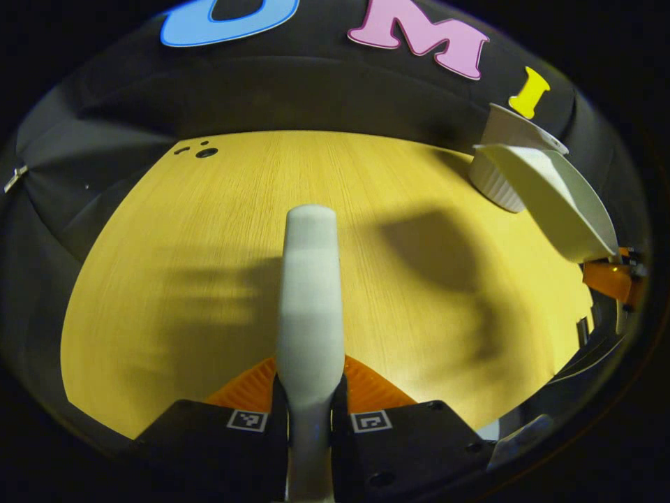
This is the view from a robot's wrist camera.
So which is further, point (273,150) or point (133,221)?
Point (273,150)

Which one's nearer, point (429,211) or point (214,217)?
Point (214,217)

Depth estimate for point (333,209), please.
Approximately 32cm

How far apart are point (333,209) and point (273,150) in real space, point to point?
Approximately 25cm

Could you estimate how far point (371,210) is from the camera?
Approximately 33cm

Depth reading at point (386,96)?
Approximately 44cm

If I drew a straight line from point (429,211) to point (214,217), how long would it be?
Approximately 34cm

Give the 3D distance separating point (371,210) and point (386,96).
Approximately 41cm

